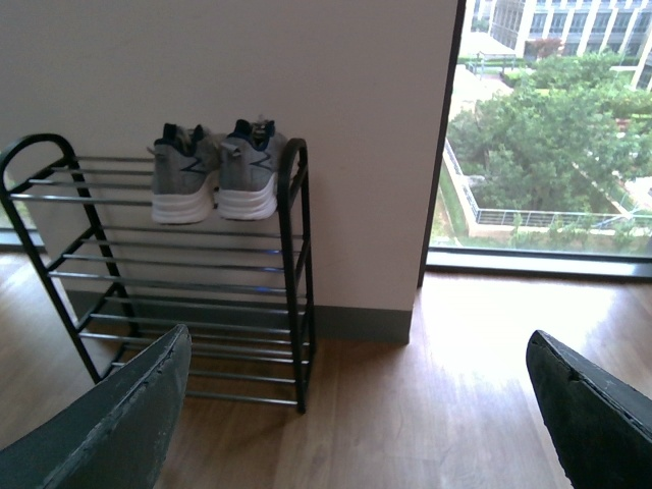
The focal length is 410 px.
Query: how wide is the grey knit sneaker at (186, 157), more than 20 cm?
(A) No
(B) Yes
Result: (A) No
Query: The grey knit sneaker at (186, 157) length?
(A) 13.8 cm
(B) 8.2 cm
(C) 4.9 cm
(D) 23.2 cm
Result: (A) 13.8 cm
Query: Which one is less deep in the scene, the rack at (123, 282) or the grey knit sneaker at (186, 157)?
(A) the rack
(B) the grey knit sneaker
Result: (B) the grey knit sneaker
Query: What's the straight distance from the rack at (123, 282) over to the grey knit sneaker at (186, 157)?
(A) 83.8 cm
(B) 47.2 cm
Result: (B) 47.2 cm
